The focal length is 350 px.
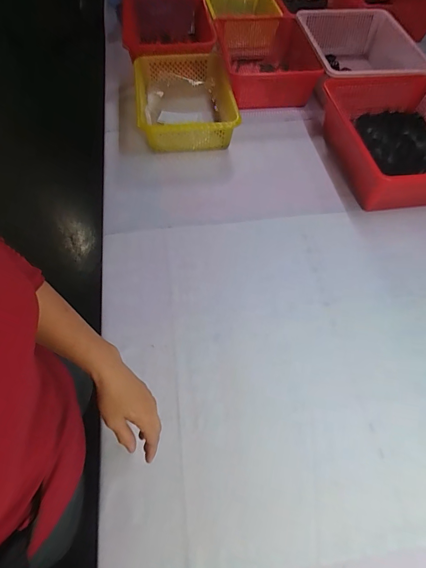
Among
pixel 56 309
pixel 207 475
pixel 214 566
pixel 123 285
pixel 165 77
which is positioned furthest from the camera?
pixel 165 77

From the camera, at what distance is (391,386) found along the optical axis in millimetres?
611

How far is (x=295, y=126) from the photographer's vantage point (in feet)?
3.29

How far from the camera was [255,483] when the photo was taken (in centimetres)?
54.3

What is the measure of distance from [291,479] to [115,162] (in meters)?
0.81

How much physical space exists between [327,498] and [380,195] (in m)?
0.64

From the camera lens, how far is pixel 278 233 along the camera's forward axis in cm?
80.6

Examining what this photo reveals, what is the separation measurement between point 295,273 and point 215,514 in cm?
45.7

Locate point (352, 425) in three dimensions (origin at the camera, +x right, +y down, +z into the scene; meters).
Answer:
(0.231, 0.235, 0.582)

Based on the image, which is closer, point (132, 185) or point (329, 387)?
point (329, 387)

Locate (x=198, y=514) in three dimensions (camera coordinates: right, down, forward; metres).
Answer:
(-0.022, 0.339, 0.517)

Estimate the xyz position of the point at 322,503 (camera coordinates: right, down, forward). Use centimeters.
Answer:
(16.4, 32.9, 52.5)

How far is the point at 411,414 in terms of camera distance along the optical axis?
593 millimetres

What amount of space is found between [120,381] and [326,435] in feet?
1.16

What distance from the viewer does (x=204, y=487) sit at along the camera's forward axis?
0.54 m

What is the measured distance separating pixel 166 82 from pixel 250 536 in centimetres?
113.1

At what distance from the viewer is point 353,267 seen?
74.6cm

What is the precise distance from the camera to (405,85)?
1021 mm

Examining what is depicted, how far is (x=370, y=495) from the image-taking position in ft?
1.74

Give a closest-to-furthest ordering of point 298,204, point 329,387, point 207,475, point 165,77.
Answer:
point 207,475
point 329,387
point 298,204
point 165,77

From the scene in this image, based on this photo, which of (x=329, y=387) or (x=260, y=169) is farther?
(x=260, y=169)

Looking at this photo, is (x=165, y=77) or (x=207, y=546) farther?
(x=165, y=77)

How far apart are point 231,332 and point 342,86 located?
32.49 inches
